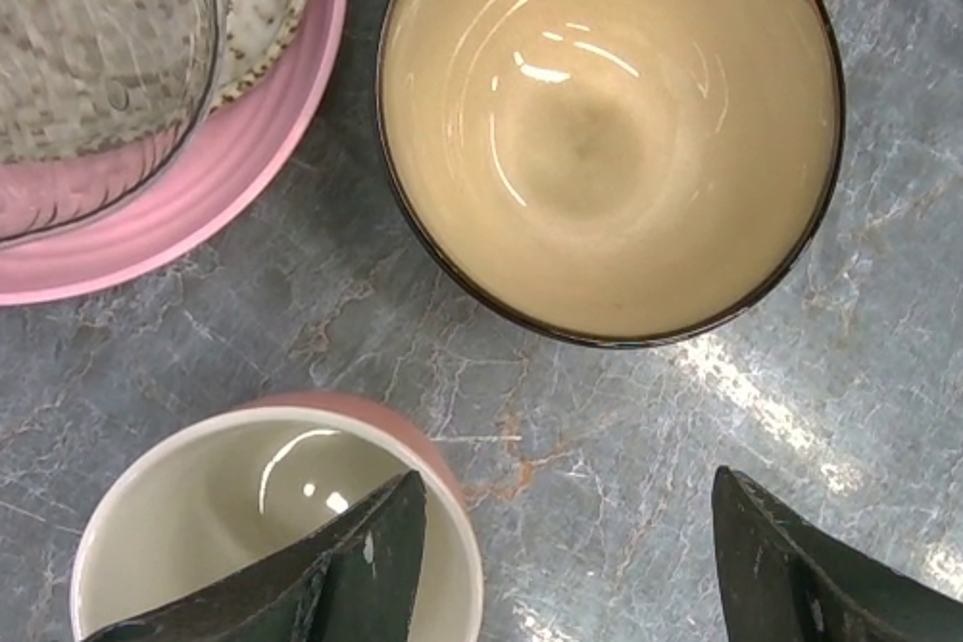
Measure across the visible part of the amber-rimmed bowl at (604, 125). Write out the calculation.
True span ≈ 12.7 cm
Edge pixels: (381, 139), (842, 139)
Span in the image = 842 − 381 = 461 px
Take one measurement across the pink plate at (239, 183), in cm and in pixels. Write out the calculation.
True span ≈ 12.4 cm
Edge pixels: (18, 305), (345, 6)
Span in the image = √((345 − 18)² + (305 − 6)²) = 443 px
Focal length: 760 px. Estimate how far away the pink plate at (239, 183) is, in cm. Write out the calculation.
Depth = focal length × true span ÷ span in the image = 760 × 12.4 ÷ 443 = 21.3 cm
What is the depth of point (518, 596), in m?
0.273
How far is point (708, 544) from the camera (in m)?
0.287
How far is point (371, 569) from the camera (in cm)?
11.2
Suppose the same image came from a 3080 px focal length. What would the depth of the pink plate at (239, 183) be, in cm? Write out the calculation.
Depth = focal length × true span ÷ span in the image = 3080 × 12.4 ÷ 443 = 86.2 cm
